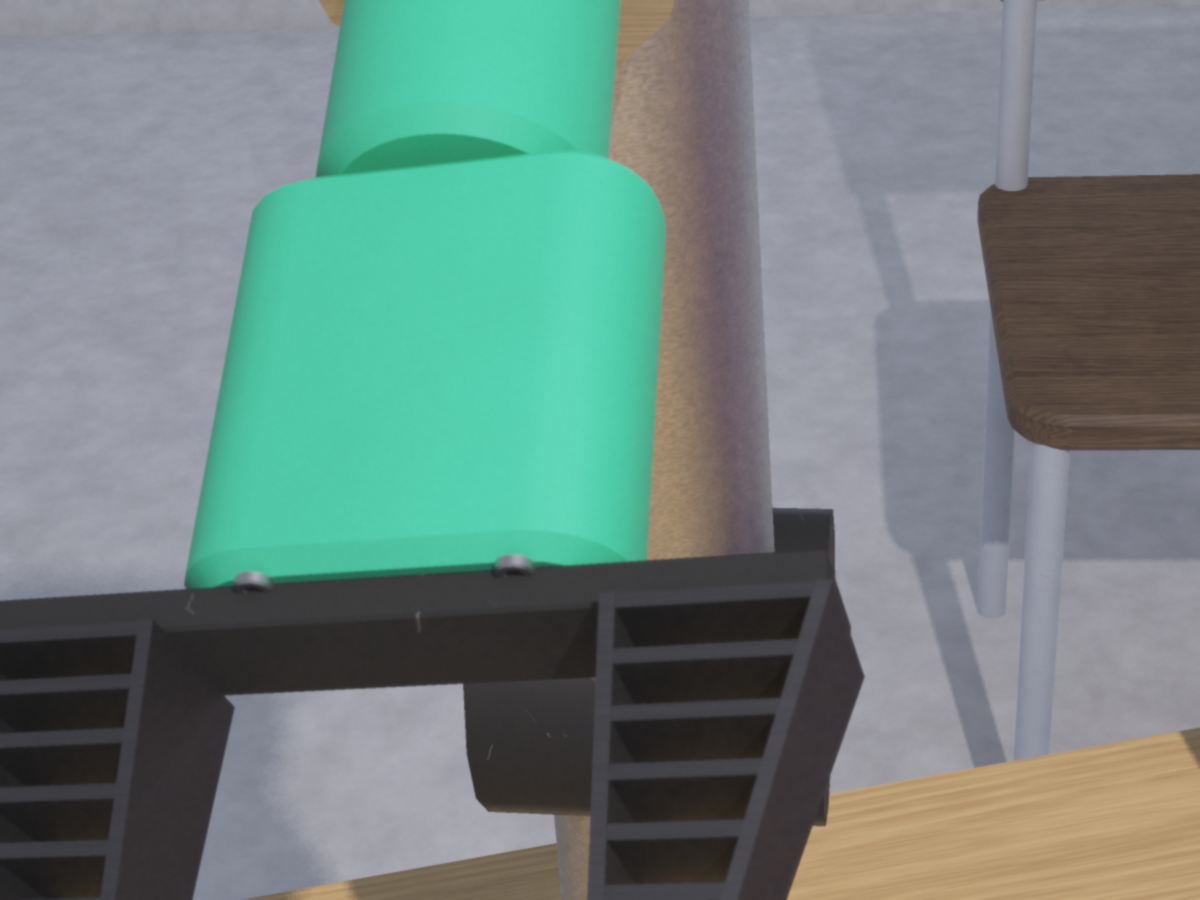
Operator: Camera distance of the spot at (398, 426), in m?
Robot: 0.27
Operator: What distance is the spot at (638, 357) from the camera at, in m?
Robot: 0.27
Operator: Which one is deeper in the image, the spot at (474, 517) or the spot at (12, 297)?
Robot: spot at (12, 297)
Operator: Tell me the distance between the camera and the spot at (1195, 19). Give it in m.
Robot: 3.41
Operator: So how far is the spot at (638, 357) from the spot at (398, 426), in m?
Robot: 0.03
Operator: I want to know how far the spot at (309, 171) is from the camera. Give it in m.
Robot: 3.10
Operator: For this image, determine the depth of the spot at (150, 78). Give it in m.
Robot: 3.46
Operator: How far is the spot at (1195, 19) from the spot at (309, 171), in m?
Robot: 1.45
